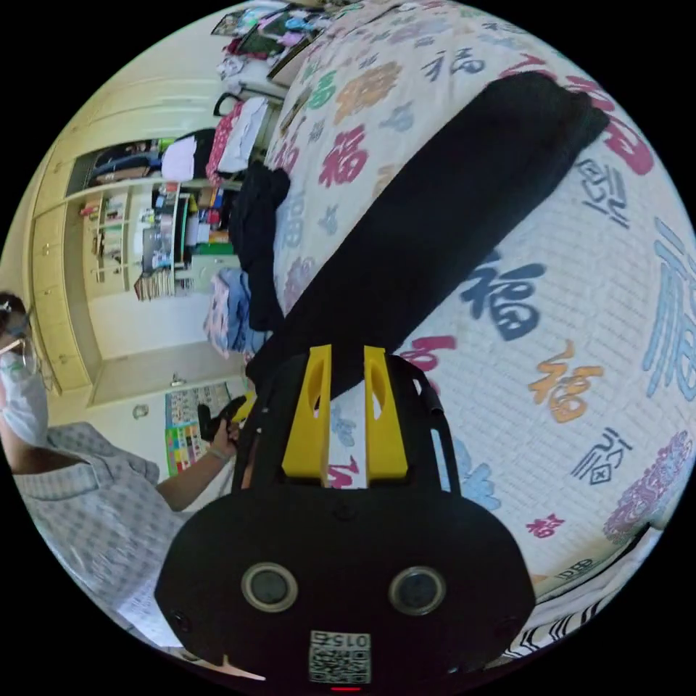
Depth to point (173,396), please.
=> Point (173,396) is at a depth of 1512 mm.
Depth to point (202,351), please.
=> Point (202,351) is at a depth of 2139 mm.
Depth to point (288,442), please.
=> Point (288,442) is at a depth of 68 mm.
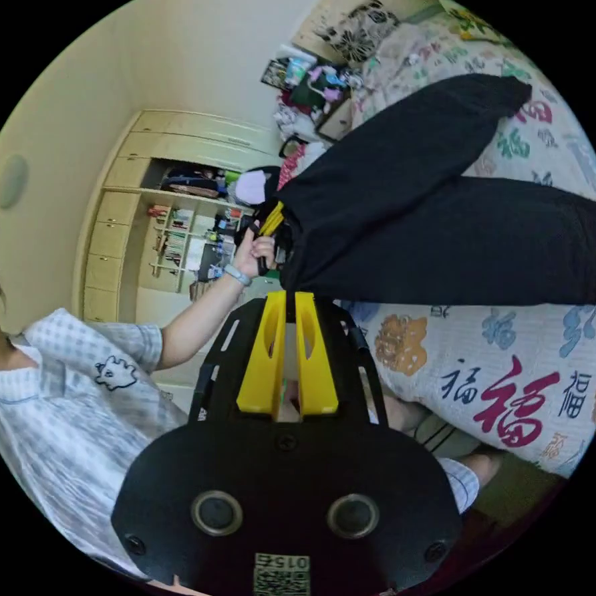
Depth to point (123,305), please.
=> Point (123,305) is at a depth of 1625 mm.
Depth to point (324,137), please.
=> Point (324,137) is at a depth of 1352 mm.
Depth to point (196,272), please.
=> Point (196,272) is at a depth of 2157 mm.
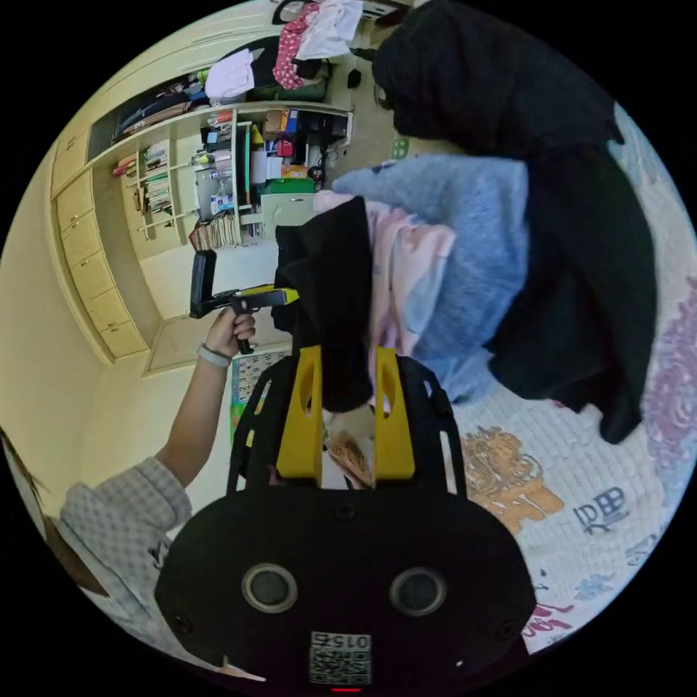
Depth to point (498,358), please.
=> Point (498,358) is at a depth of 129 mm.
Depth to point (211,374), please.
=> Point (211,374) is at a depth of 317 mm.
Depth to point (292,448), please.
=> Point (292,448) is at a depth of 67 mm.
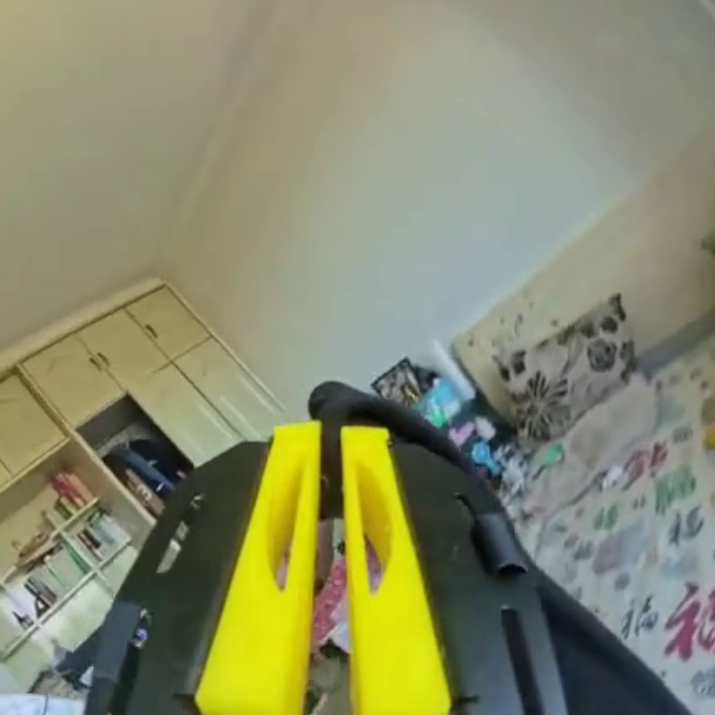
Depth to point (54,333), please.
=> Point (54,333) is at a depth of 2418 mm.
Depth to point (149,343), please.
=> Point (149,343) is at a depth of 2776 mm.
Depth to point (435,365), please.
=> Point (435,365) is at a depth of 2332 mm.
